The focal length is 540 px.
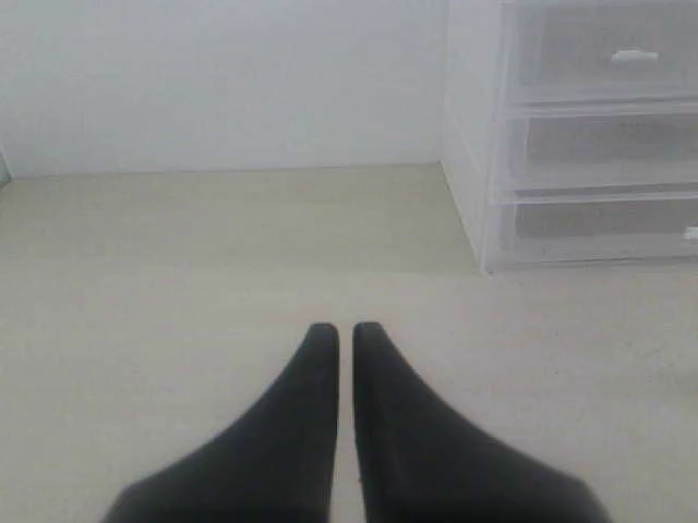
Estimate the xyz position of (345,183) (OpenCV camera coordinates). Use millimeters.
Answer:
(-2, -65, 644)

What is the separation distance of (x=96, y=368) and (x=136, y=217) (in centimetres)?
23.9

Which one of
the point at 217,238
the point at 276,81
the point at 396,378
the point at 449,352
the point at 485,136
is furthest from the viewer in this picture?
the point at 276,81

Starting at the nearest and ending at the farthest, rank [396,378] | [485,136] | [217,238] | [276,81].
[396,378], [485,136], [217,238], [276,81]

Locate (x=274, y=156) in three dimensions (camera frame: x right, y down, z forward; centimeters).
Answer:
(-9.2, -10.3, 68.1)

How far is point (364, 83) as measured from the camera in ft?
2.064

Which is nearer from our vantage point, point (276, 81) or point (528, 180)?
point (528, 180)

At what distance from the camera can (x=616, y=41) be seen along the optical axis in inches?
14.99

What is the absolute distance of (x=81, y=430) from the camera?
0.343 meters

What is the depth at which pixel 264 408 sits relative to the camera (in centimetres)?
7.9

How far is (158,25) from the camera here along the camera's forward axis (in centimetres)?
60.2

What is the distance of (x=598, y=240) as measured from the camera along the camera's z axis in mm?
464

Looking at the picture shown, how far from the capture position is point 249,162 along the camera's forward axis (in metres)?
0.686

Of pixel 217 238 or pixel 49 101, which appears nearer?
pixel 217 238

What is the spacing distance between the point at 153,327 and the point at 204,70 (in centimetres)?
33.2

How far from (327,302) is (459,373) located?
0.126m

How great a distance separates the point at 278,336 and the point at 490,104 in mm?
243

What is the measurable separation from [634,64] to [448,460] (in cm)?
40.8

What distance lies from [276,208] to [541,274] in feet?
0.938

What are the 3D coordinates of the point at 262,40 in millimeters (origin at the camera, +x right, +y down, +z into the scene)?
(-95, -222, 608)

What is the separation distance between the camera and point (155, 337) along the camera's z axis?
1.369 feet

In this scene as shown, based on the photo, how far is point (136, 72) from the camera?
2.066ft
